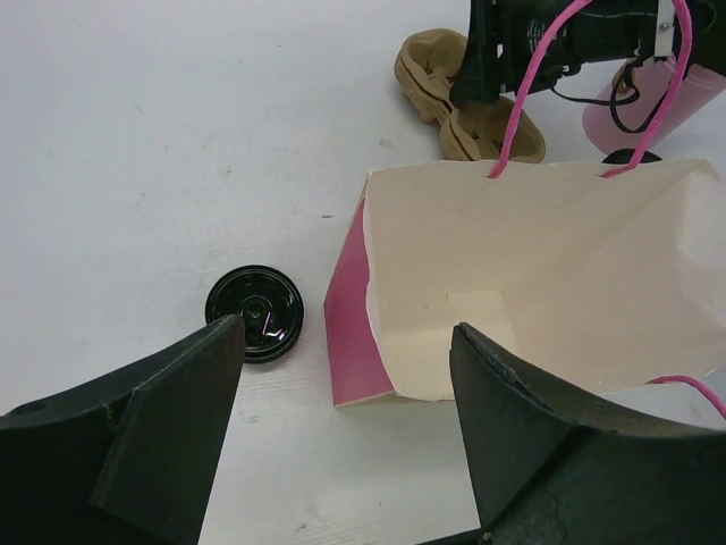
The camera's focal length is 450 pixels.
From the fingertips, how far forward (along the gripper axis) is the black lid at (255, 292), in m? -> Roughly 0.178 m ahead of the tips.
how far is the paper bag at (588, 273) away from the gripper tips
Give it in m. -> Close to 0.292 m.
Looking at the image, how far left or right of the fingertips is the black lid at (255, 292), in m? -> For the black lid at (255, 292): 0.099 m to the left.
